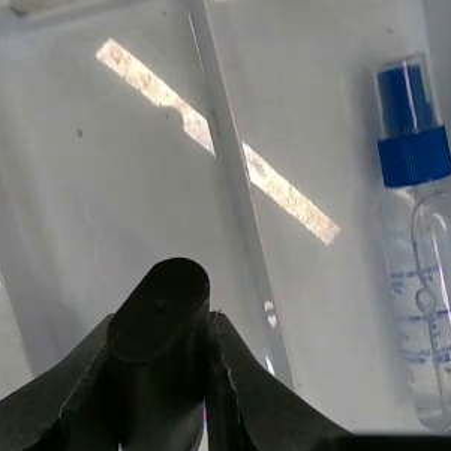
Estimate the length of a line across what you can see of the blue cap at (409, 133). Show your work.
Actual size: about 3.9 cm
Edge pixels: (394, 63), (420, 183)
Size in the image = sqrt((420 - 394)^2 + (183 - 63)^2) = 123 px
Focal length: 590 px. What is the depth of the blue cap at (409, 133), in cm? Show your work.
Distance from the camera = focal length * actual size / size in the image = 590 * 3.9 / 123 = 18.7 cm
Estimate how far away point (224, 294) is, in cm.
21.7
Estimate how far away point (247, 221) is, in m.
0.211
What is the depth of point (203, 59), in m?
0.198
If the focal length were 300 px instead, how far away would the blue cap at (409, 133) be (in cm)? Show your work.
Distance from the camera = focal length * actual size / size in the image = 300 * 3.9 / 123 = 9.5 cm
